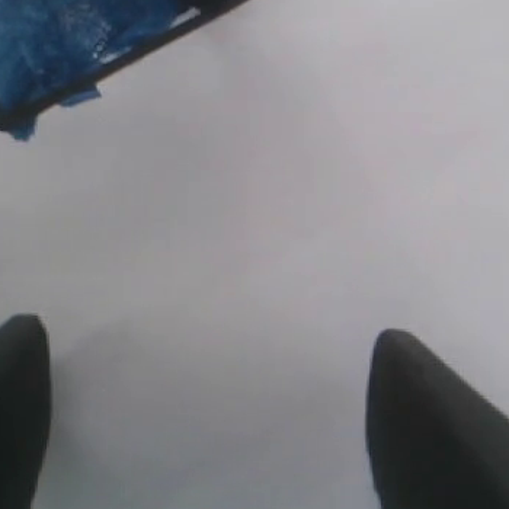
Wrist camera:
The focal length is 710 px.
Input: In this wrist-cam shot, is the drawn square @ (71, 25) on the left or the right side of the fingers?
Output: left
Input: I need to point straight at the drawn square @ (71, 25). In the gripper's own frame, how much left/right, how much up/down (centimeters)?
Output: left 3.2, up 5.7
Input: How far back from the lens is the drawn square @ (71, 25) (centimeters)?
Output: 15.9
